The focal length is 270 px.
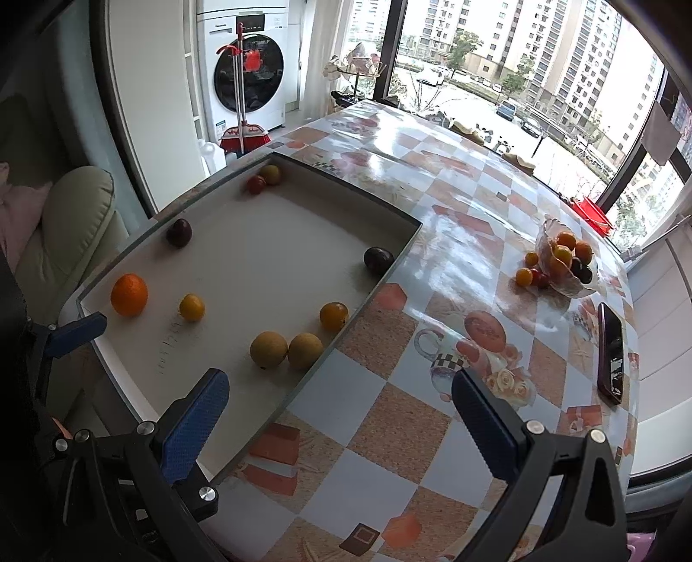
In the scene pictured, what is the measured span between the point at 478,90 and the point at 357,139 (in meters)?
3.41

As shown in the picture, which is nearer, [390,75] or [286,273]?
[286,273]

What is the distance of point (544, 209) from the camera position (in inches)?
15.30

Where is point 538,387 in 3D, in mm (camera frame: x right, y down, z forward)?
(206, 95, 206)

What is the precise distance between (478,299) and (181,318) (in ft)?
0.95

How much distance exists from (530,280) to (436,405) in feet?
0.65

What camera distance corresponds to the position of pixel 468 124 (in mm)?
1352

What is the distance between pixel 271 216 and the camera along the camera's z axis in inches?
10.97

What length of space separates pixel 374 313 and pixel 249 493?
0.593 ft

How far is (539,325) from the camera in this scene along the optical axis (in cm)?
24.7

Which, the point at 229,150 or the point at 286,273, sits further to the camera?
the point at 229,150

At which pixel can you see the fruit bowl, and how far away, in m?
(559,266), 0.250 m

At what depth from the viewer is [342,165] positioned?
13.92 inches

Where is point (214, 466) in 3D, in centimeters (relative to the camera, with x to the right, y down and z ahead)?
(-8.9, 12.2, 14.6)

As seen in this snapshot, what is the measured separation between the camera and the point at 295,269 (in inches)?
9.64

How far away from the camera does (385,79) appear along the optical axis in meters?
1.32

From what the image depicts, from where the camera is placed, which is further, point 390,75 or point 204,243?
point 390,75

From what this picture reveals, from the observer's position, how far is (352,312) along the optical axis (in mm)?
229
